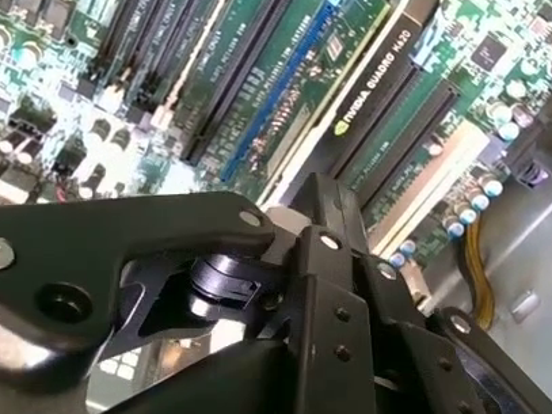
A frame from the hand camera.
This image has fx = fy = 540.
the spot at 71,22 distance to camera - 21.8 centimetres.
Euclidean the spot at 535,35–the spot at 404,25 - 9.9 centimetres.
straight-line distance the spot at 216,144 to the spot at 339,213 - 11.6 centimetres.
